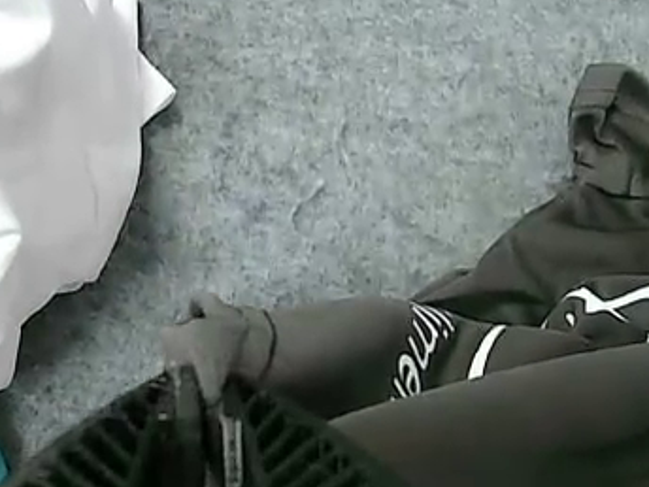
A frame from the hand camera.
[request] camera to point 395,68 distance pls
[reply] about 36.7 centimeters
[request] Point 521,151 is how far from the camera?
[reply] about 36.2 centimeters
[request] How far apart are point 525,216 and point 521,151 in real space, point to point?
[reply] about 3.4 centimeters
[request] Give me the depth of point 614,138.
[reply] about 33.0 centimeters
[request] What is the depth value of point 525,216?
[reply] about 34.1 centimeters
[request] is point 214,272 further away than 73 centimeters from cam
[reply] nope
